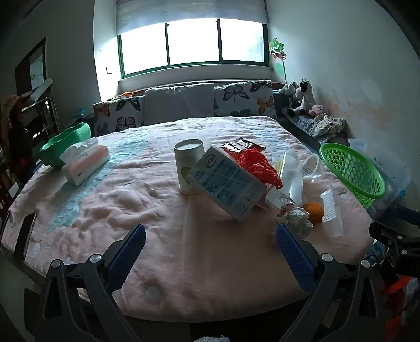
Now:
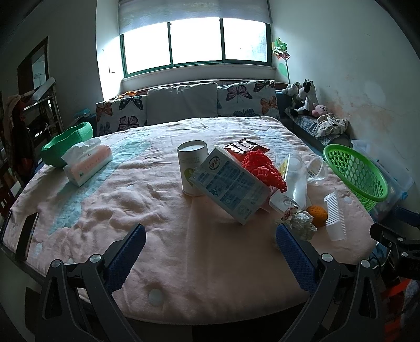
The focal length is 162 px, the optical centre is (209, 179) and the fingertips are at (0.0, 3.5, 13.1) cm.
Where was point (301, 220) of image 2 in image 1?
[297, 216]
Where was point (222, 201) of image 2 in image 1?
[218, 198]
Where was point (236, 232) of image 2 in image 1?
[233, 229]
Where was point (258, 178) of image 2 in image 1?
[253, 175]
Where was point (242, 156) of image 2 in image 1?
[238, 154]
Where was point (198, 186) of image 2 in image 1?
[194, 183]
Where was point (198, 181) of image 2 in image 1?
[194, 179]
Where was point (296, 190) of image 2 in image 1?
[292, 187]
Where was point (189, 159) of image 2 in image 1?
[186, 157]
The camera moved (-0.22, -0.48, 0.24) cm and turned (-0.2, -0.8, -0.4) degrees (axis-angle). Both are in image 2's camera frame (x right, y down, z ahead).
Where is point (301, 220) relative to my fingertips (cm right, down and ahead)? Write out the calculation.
In image 1: (297, 216)
Lens distortion: too large to triangulate
Estimated depth ≈ 18.3 cm
Right of the camera ≈ 12.0 cm
Down from the camera ≈ 5.4 cm
From the fingertips = (right, down, depth) - fingertips = (12.0, 5.4, 18.3) - (0.0, 3.5, 13.1) = (12.0, 1.9, 5.2) cm
Between the fingers? no
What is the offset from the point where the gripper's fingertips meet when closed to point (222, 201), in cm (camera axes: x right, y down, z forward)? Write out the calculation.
In image 1: (218, 198)
Lens distortion: small
Without the rotation = (218, 198) rotated by (0.2, 0.8, 0.4) degrees = (220, 198)
Parallax in y = 198 - 201 = -3 px, too small to triangulate
Estimated depth ≈ 22.6 cm
Right of the camera = (x - centre x) × depth / focal length = (222 - 209) × 22.6 / 162 = 1.8 cm
Down from the camera = (y - centre y) × depth / focal length = (201 - 179) × 22.6 / 162 = 3.1 cm
From the fingertips = (right, down, depth) - fingertips = (1.8, 3.1, 22.6) - (0.0, 3.5, 13.1) = (1.8, -0.4, 9.5) cm
Between the fingers? no
